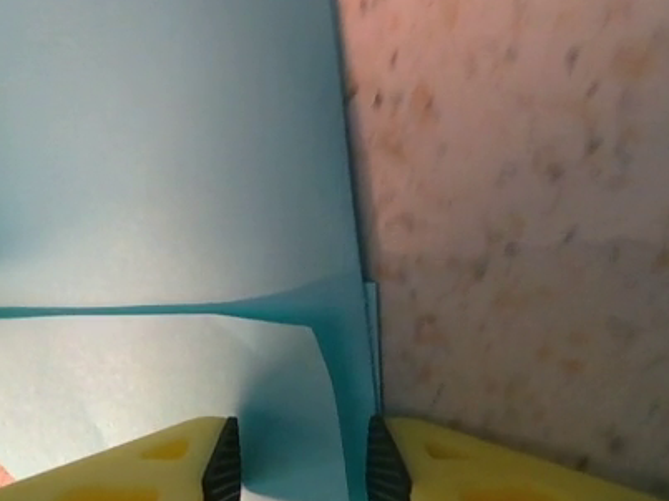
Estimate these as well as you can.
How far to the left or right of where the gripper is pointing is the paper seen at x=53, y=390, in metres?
From here, 0.045 metres left.

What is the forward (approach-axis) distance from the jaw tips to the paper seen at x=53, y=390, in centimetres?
The paper seen at x=53, y=390 is 2.2 centimetres ahead.

